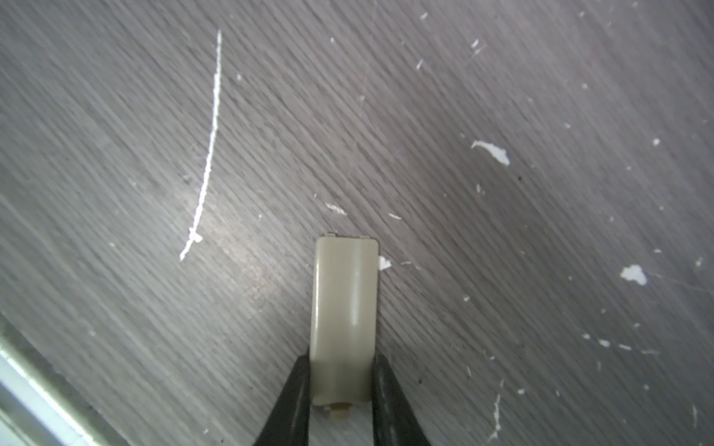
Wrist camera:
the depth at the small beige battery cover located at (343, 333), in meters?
approx. 0.089 m

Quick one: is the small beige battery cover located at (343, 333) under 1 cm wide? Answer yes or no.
no

